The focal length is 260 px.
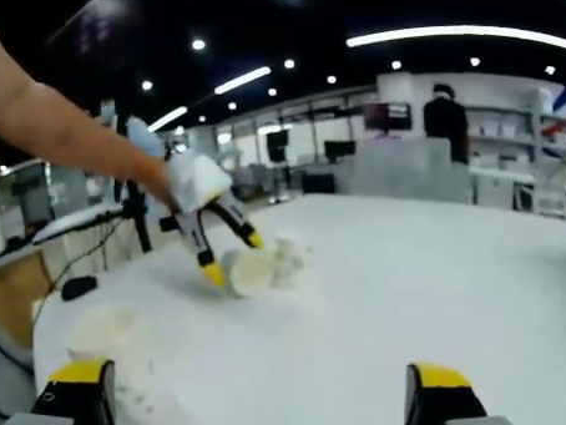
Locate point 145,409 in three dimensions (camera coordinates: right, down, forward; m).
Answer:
(-0.124, 0.177, 0.166)

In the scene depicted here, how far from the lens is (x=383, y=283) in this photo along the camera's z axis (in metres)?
0.39

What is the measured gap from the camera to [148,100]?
4.60 meters

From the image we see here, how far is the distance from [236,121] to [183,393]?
239.73 inches

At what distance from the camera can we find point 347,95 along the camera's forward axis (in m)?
5.39

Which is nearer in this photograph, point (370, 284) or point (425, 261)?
point (370, 284)

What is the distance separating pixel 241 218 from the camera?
414 millimetres

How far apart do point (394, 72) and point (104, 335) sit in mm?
5747

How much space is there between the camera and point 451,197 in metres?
0.91

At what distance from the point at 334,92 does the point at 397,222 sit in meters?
5.56

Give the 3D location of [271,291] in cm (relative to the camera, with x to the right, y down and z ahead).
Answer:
(-1.8, 12.3, 40.4)

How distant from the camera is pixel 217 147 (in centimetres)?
577.3

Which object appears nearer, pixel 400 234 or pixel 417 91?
pixel 400 234

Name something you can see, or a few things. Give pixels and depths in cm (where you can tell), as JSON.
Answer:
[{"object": "standing person", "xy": [446, 121], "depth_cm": 181.4}, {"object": "single cup", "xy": [111, 332]}]

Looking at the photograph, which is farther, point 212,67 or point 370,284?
point 212,67

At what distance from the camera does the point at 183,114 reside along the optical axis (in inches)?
223.12

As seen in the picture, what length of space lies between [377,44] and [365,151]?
387.2 centimetres

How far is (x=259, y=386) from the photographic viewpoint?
0.693ft
